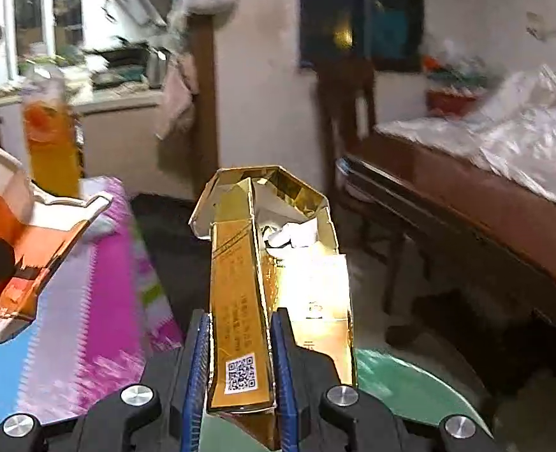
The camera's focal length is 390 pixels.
<question>the surface at x=241, y=399 further than 5 cm from cam
Reply YES or NO.</question>
<answer>YES</answer>
<question>Of the flattened gold carton at x=273, y=271 and the green bin at x=420, y=398, which one is farther from the camera?</question>
<answer>green bin</answer>
<question>The bed at x=554, y=194 or the surface at x=102, y=359: which one is farther away from the camera?</question>
<answer>bed at x=554, y=194</answer>
<question>Looking at this photo, is the surface at x=154, y=6 farther from the camera than the surface at x=199, y=278? Reply YES or NO.</question>
<answer>YES</answer>
<question>I need to know which is nearer the camera, the surface at x=518, y=398 or the surface at x=132, y=90.</question>
<answer>surface at x=518, y=398</answer>
<question>Roughly how far is the bed at x=554, y=194 from the flattened gold carton at x=273, y=271 in the actual scene? Give it in cm. Digits only.</question>
<answer>76.1</answer>
<question>What's the distance from my viewpoint to the surface at x=266, y=99? Give it in cm. Digits only.</question>
<answer>154.6</answer>
